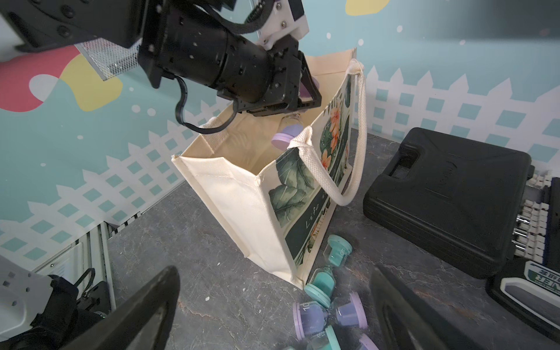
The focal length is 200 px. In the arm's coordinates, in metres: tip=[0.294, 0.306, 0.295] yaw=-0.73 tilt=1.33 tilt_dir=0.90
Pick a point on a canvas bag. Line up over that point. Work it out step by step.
Canvas bag: at (236, 197)
Where the gripper would land: below the picture
Error right in the picture ≈ -0.066 m
Error up in the picture ≈ 0.120 m
Picture right, in the arm's axes = (cos(yaw), sin(yaw)) = (cos(-0.73), sin(-0.73)) = (0.745, -0.667)
Picture up, in the arm's axes = (-sin(yaw), cos(yaw)) = (0.667, 0.745)
Move = error right · picture right + error up · picture up = -0.066 · (0.745, -0.667) + 0.120 · (0.667, 0.745) = (0.031, 0.133) m
New position = tip + move = (0.294, 0.306) + (0.031, 0.133) = (0.325, 0.439) m
Distance to move = √(0.031² + 0.133²) = 0.137 m
Lined up already (within 0.02 m)? 0.137 ≥ 0.02, so no
